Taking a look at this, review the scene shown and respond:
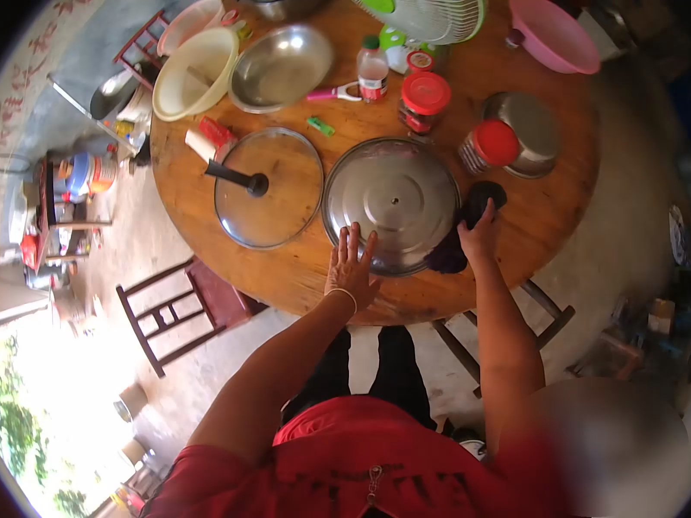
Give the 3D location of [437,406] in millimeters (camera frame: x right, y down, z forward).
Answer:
(500, 809, 1233)

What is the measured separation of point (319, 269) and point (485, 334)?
0.41 meters

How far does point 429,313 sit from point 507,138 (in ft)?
1.43

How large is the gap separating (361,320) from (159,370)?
0.78m

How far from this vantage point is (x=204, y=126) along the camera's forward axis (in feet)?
1.90

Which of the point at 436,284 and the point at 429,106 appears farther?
the point at 436,284

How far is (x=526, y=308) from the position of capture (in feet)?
3.57

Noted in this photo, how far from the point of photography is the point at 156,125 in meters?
0.68

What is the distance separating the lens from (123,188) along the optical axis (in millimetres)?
1468

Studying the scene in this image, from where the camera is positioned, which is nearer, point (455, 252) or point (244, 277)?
point (455, 252)

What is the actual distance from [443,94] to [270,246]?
20.64 inches

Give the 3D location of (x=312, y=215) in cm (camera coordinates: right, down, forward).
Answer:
(-7.7, -10.2, 61.7)

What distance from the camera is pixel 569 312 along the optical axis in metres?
0.56

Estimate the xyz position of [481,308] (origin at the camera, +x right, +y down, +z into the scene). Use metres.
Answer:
(0.220, 0.080, 0.385)

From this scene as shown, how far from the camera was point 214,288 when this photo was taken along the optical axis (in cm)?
106.1

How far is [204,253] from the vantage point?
66.2cm

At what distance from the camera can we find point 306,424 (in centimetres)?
37.5

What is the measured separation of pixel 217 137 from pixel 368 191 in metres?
0.42

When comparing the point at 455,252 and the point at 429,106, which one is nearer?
the point at 429,106

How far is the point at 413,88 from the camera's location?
434 millimetres

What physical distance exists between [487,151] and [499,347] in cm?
33.2
